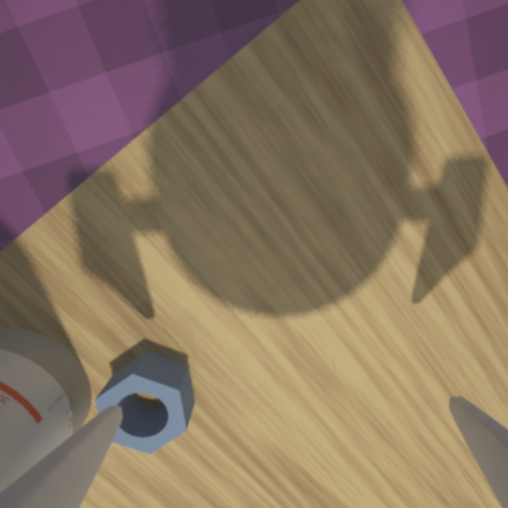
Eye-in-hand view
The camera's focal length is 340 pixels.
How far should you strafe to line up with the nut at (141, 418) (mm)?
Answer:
left: 61
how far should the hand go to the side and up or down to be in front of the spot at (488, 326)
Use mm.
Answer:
right: 91, then up: 4
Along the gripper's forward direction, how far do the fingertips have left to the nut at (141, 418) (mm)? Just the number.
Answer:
35
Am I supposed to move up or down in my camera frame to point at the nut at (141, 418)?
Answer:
down
